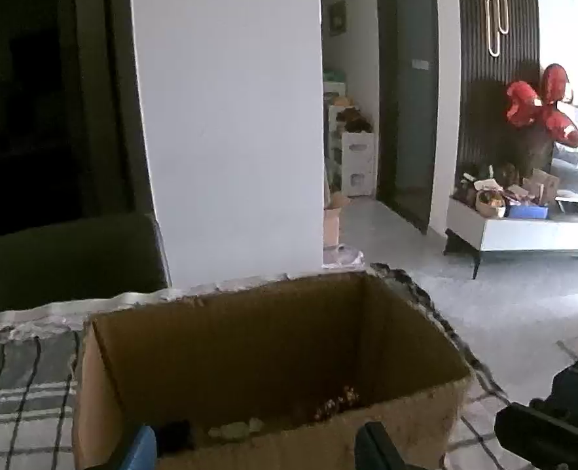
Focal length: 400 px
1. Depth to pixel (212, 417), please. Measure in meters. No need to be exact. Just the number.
0.33
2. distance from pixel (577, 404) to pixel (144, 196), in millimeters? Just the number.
1322
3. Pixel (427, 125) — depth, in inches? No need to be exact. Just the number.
109
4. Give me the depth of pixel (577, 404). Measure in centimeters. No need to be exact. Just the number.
14
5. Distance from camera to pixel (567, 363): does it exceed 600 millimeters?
yes
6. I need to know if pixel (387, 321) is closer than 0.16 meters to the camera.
no
